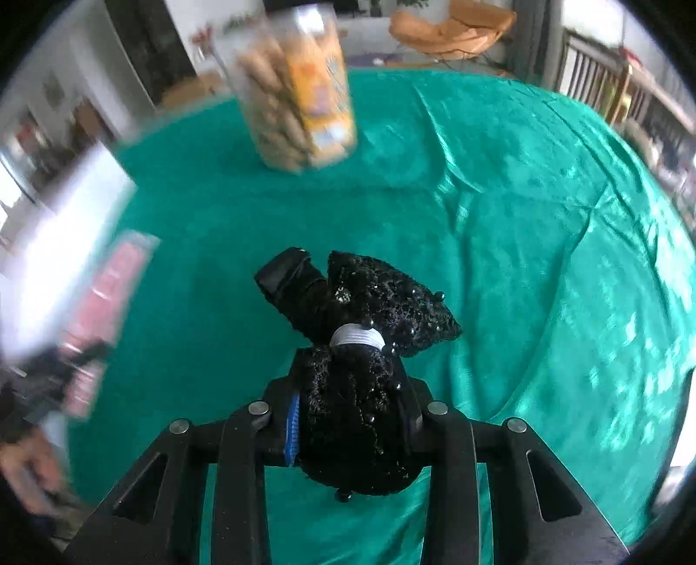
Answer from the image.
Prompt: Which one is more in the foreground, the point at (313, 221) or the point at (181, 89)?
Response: The point at (313, 221).

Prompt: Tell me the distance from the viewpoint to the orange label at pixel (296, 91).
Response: About 171 mm.

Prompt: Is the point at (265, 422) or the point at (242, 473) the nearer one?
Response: The point at (242, 473).

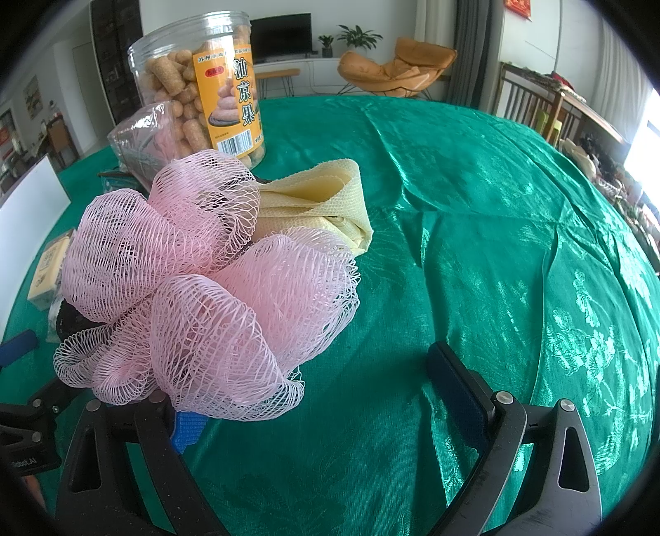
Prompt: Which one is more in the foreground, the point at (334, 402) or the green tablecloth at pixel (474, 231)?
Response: The point at (334, 402).

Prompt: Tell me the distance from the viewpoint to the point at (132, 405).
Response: About 59 mm.

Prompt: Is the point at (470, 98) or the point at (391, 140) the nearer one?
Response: The point at (391, 140).

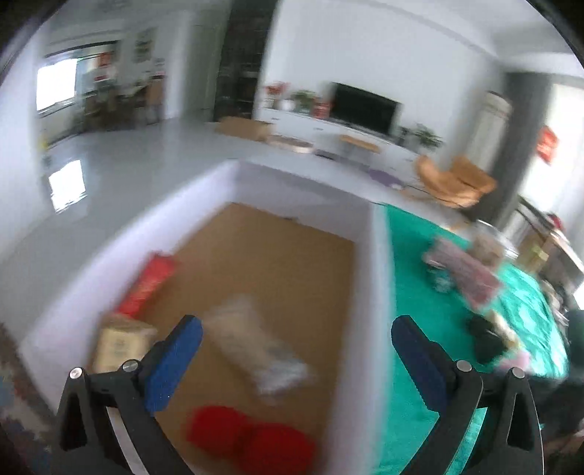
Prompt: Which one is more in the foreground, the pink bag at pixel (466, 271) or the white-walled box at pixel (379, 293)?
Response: The white-walled box.

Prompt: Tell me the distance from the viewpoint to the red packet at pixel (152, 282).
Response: About 256 mm.

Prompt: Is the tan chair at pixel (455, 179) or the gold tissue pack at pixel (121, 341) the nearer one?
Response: The gold tissue pack.

